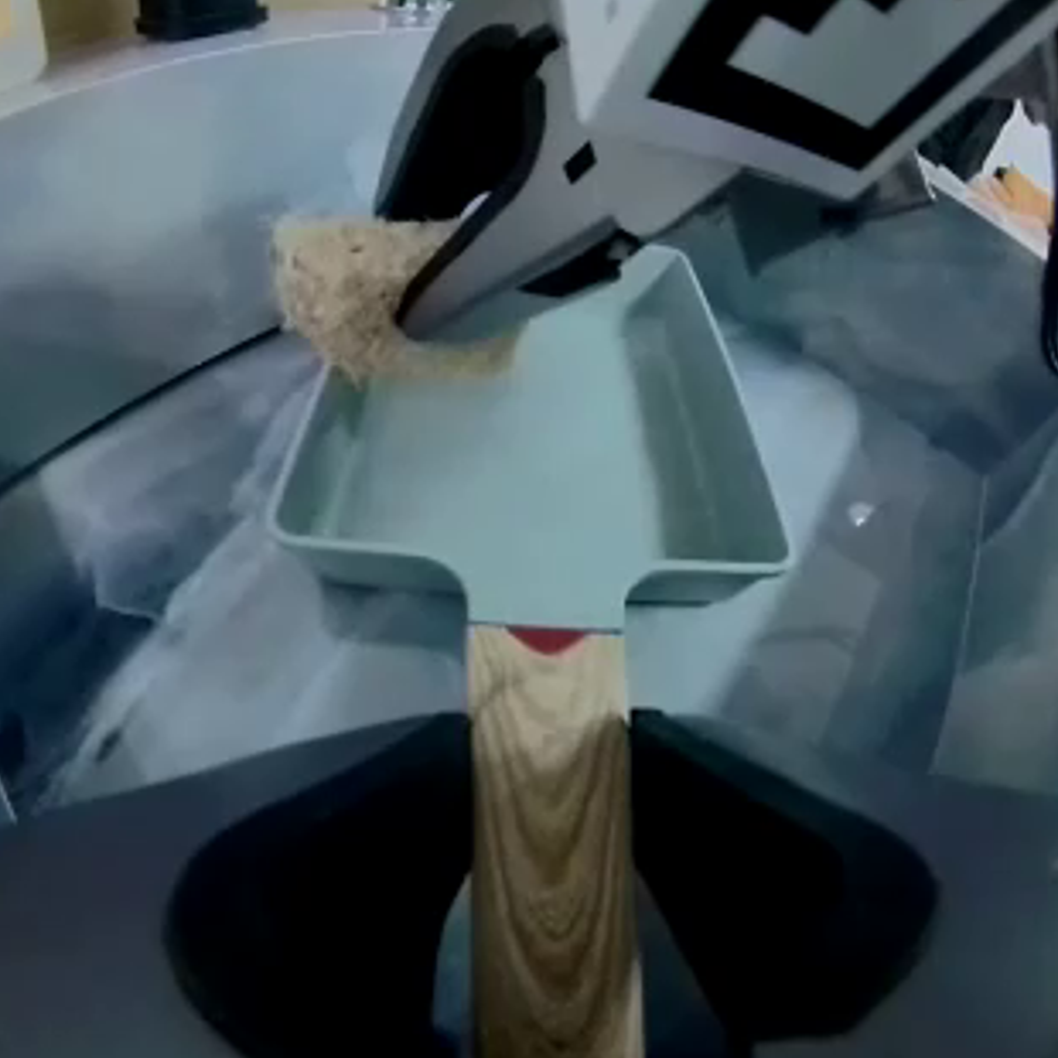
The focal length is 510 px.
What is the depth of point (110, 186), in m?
0.136
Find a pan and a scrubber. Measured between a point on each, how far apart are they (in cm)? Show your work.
Pan: pixel (520, 472), depth ≈ 20.7 cm
Scrubber: pixel (346, 288), depth ≈ 15.3 cm
Difference across the image ≈ 8.0 cm
Depth difference = 20.7 − 15.3 = 5.4 cm
Distance = √(difference across the image² + depth difference²) = √(8.0² + 5.4²) = 9.7 cm
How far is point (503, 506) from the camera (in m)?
0.195
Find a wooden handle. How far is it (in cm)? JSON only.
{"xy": [551, 882], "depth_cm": 8.5}
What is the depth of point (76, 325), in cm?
15.6
